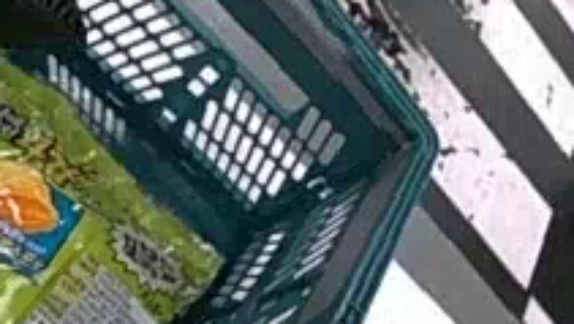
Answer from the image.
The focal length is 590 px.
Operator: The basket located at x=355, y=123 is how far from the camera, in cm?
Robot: 29.5 centimeters from the camera.
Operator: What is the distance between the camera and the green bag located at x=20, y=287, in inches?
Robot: The green bag located at x=20, y=287 sits about 10.1 inches away.
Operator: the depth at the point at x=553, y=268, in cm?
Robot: Roughly 197.4 centimeters.
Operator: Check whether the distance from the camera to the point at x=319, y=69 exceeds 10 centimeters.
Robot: Yes
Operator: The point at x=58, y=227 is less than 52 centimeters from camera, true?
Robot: Yes
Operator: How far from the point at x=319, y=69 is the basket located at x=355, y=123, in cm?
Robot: I'd say 3.3 centimeters.
